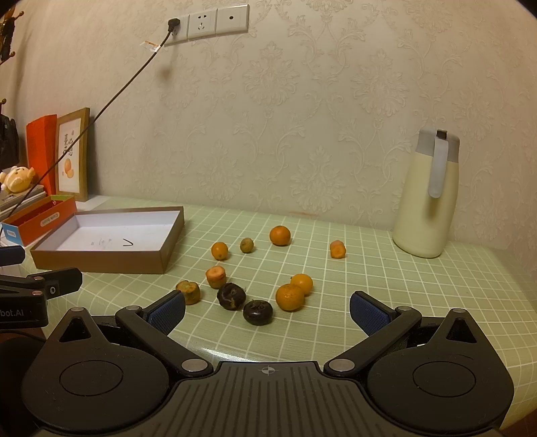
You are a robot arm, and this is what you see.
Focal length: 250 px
If the robot picked up the shallow brown box seen at 137,240, it would carry it to the orange seen at 289,296 by moving it to the right in the frame.
If the dark round fruit seen at 258,311 were picked up and set down at the shallow brown box seen at 137,240, it would have traveled across the image to the left.
Vertical direction in the photo, the shallow brown box seen at 137,240 to the dark round fruit seen at 258,311: down.
the depth move for the orange seen at 289,296 to reach the shallow brown box seen at 137,240, relative to the camera, is farther
Judged by distance to the camera, the dark round fruit seen at 258,311 versus the shallow brown box seen at 137,240 is closer.
